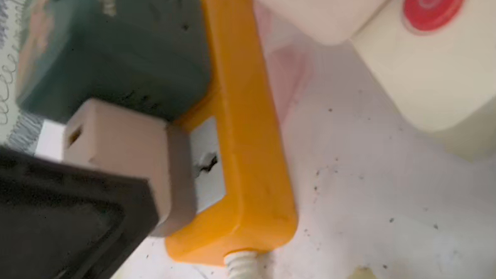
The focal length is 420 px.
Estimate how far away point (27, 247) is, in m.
0.109
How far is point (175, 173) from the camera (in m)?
0.167
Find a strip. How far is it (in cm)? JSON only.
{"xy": [242, 138], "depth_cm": 16.1}
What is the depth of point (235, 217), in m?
0.151
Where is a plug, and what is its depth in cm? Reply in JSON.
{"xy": [132, 146], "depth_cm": 15.6}
